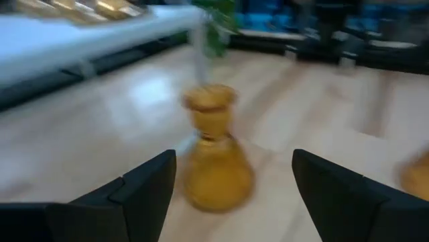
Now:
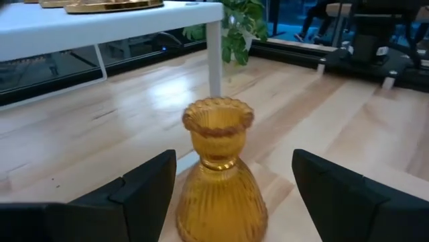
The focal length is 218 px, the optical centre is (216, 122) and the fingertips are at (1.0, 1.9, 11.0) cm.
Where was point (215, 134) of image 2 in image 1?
[211, 111]
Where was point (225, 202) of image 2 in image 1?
[222, 167]
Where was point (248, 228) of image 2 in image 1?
[241, 189]
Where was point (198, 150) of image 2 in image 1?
[199, 127]
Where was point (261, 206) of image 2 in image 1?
[249, 169]
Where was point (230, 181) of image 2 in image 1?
[223, 151]
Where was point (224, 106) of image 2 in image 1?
[216, 90]
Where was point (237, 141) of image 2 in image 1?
[228, 116]
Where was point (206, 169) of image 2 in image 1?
[204, 142]
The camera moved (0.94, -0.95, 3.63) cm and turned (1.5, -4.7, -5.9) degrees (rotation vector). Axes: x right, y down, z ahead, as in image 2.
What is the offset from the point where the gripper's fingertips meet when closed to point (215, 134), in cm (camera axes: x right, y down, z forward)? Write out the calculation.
Match in image 1: (211, 111)
Lens distortion: small
Without the rotation = (211, 111) rotated by (-1.5, 4.7, 5.9) degrees = (230, 117)
Parallax in y = 117 - 134 = -17 px
Pixels from centre = 117 - 122 = -5 px
Depth = (focal length * move down - pixels from centre * move ahead) / parallax = (218 * (-0.95) - (-5) * 3.63) / (-17) = (-207.1 - (-18.15)) / (-17) = -188.95 / (-17) = 11.1 cm
Right of the camera = (x - centre x) * depth / focal length = (215 - 216) * 11.1 / 218 = -0.1 cm
Down from the camera = (y - centre y) * depth / focal length = (134 - 122) * 11.1 / 218 = 0.6 cm
Offset = (right, down, depth) - fingertips = (-0.1, 0.6, 11.1) - (1.0, 1.9, 11.0) = (-1.1, -1.3, 0.1) cm
Would closing now pinch that exact spot? maybe
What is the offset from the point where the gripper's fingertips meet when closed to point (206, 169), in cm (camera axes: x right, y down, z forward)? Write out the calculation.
Match in image 1: (204, 142)
Lens distortion: small
Without the rotation = (204, 142) rotated by (-1.5, 4.7, 5.9) degrees = (220, 147)
Parallax in y = 147 - 169 = -22 px
Pixels from centre = 147 - 122 = 25 px
Depth = (focal length * move down - pixels from centre * move ahead) / parallax = (218 * (-0.95) - 25 * 3.63) / (-22) = (-207.1 - 90.75) / (-22) = -297.85 / (-22) = 13.5 cm
Right of the camera = (x - centre x) * depth / focal length = (206 - 216) * 13.5 / 218 = -0.6 cm
Down from the camera = (y - centre y) * depth / focal length = (169 - 122) * 13.5 / 218 = 2.9 cm
Offset = (right, down, depth) - fingertips = (-0.6, 2.9, 13.5) - (1.0, 1.9, 11.0) = (-1.6, 1.0, 2.5) cm
Would closing now pinch that exact spot? no
